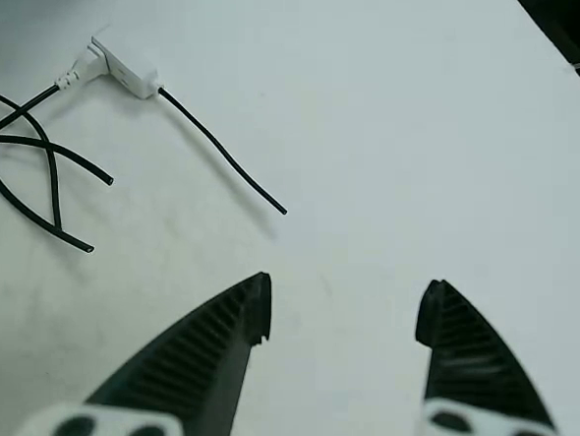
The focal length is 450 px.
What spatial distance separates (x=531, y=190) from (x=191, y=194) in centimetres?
25.9

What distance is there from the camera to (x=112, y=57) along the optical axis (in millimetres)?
305

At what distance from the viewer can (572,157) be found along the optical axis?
14.54 inches

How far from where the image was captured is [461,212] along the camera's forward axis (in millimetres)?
335

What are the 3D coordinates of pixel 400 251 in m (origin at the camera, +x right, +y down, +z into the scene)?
(0.078, 0.023, 0.317)

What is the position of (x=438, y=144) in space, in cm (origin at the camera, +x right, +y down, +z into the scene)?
(11.6, -5.8, 35.2)

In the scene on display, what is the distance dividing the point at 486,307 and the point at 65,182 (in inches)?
11.74

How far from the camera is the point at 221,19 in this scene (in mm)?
362

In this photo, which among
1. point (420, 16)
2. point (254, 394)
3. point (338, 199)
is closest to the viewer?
point (254, 394)

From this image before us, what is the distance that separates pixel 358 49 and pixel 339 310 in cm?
21.6

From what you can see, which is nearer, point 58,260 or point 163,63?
point 58,260

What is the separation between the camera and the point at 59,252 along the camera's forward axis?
281 mm

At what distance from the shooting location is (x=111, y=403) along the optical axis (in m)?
0.081

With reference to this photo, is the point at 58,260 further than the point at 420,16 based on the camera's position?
No

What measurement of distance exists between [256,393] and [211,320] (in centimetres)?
18.3

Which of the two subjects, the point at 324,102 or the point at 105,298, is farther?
the point at 324,102

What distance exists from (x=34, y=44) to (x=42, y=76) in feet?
0.096

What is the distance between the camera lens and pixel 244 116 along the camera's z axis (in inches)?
13.16

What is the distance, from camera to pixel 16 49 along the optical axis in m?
0.325

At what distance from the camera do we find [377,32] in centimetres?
38.0

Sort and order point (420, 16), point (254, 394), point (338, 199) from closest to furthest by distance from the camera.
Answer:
point (254, 394) < point (338, 199) < point (420, 16)

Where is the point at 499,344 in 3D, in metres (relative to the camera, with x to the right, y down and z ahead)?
(0.044, 0.027, 0.096)

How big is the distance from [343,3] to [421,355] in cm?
29.3
